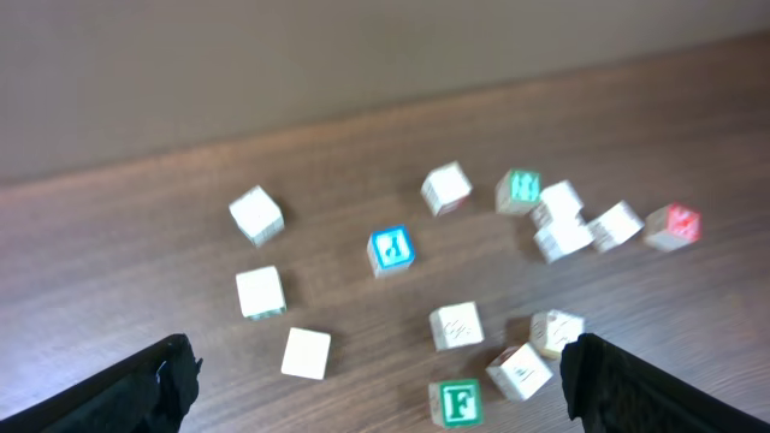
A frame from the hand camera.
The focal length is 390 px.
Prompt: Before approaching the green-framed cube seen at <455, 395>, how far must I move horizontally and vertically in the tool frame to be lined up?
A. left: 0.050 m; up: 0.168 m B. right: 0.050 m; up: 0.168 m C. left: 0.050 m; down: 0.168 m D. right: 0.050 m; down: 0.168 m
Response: D.

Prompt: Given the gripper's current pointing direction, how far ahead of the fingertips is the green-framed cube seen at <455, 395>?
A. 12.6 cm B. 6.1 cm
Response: A.

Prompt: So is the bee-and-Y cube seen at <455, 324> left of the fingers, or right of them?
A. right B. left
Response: A.

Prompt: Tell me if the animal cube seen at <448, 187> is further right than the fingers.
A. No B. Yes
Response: B.

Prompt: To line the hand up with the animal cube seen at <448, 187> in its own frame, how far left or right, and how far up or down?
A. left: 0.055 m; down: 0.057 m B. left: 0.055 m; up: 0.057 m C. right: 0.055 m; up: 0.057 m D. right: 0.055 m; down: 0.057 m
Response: D.

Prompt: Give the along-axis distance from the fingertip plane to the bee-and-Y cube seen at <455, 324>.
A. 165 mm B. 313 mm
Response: A.

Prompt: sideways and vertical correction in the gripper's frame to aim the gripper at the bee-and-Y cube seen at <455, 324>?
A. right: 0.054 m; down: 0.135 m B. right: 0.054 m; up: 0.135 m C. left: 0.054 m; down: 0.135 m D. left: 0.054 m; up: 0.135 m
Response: A.

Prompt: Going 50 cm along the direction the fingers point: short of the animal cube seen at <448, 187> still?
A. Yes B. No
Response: B.

